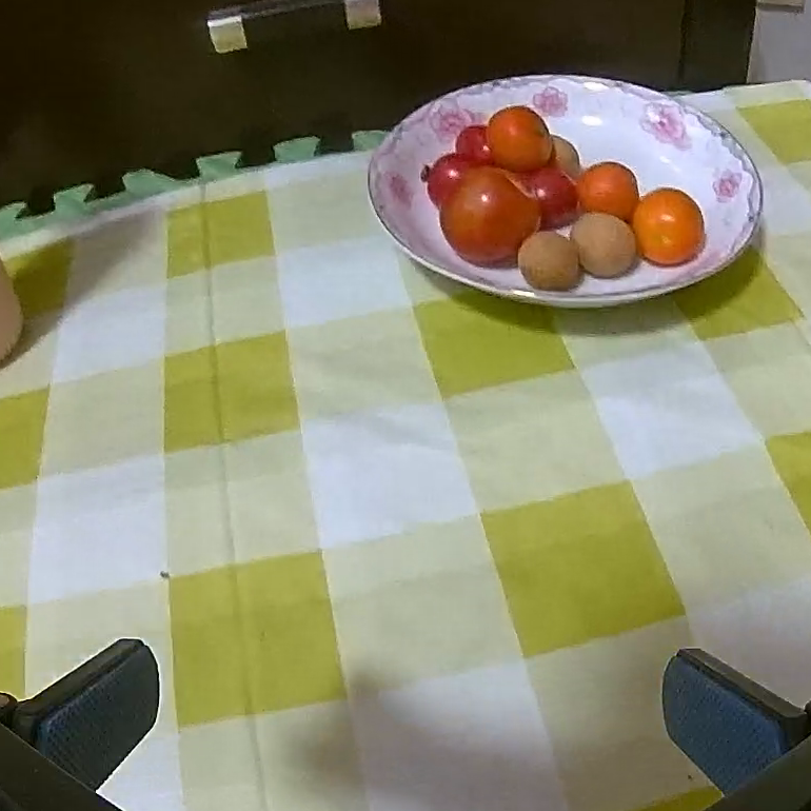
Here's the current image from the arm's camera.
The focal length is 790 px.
<question>What is the distance between the camera and the big red tomato seen at 491,216? (in mm) Format: JSON</question>
<answer>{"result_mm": 319}</answer>
<question>How much is the width of the big red tomato seen at 491,216? (in mm) Format: JSON</question>
<answer>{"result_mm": 37}</answer>
<question>From this vantage point, how far off is the green-and-white checked cloth? (in mm) Format: JSON</question>
<answer>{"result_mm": 276}</answer>
<question>Along the viewing direction, how far away is the metal drawer handle? (in mm) Format: JSON</question>
<answer>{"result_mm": 361}</answer>
